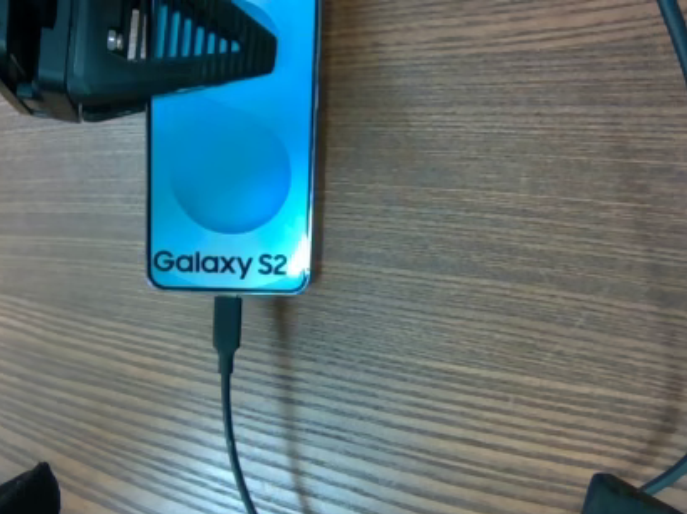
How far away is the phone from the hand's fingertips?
16.1 cm
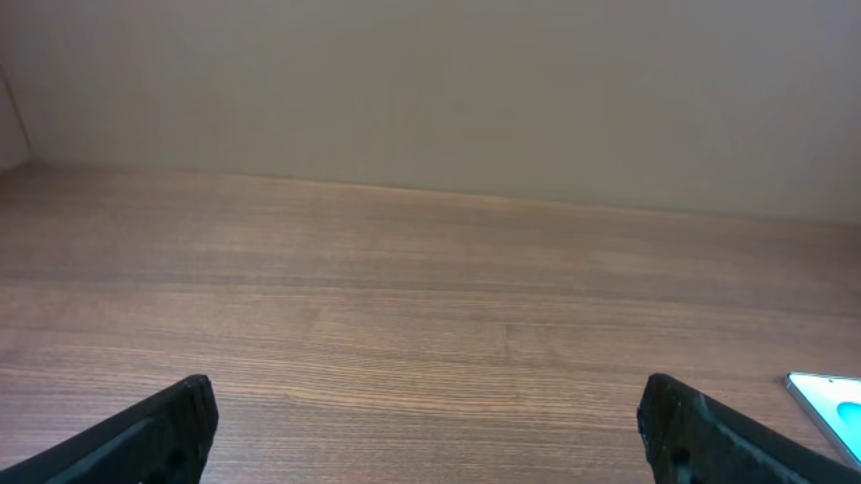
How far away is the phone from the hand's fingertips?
39.5 cm
